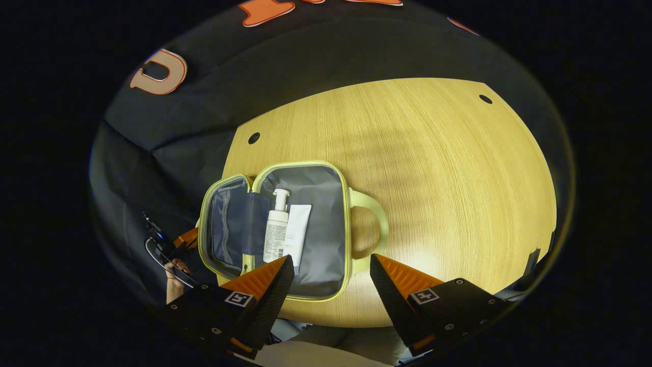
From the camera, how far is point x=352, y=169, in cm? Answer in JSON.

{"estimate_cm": 37.0}

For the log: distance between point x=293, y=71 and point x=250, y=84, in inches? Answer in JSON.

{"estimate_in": 5.5}

